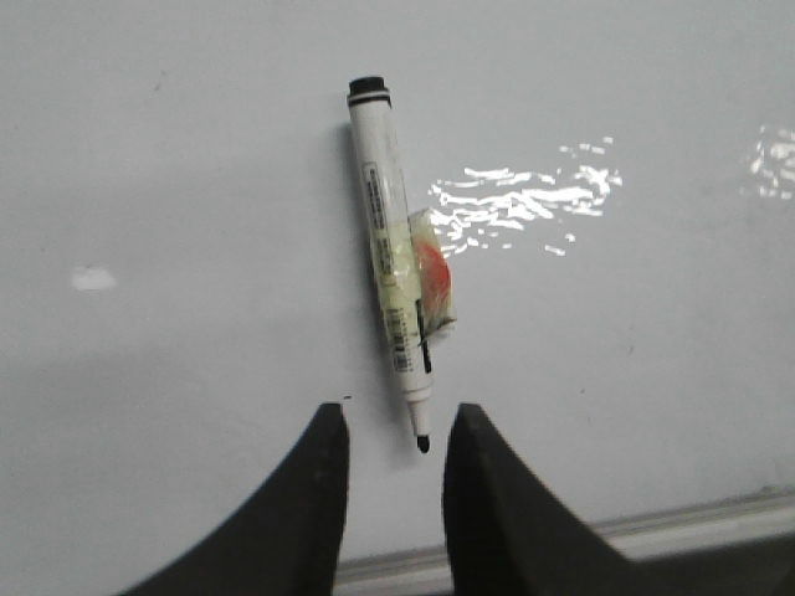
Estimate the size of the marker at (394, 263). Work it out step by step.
Real size ≈ 13.7 cm
Endpoints: (364, 79), (426, 451)
Size in pixels = √((426 − 364)² + (451 − 79)²) = 377 px
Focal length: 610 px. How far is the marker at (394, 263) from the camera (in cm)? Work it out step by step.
Distance = focal length × real size / size in pixels = 610 × 13.7 / 377 = 22.2 cm
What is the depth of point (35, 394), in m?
0.234
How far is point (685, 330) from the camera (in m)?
0.252
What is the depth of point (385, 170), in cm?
21.1
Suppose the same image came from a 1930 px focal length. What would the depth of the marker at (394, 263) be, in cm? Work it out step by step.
Distance = focal length × real size / size in pixels = 1930 × 13.7 / 377 = 70.1 cm
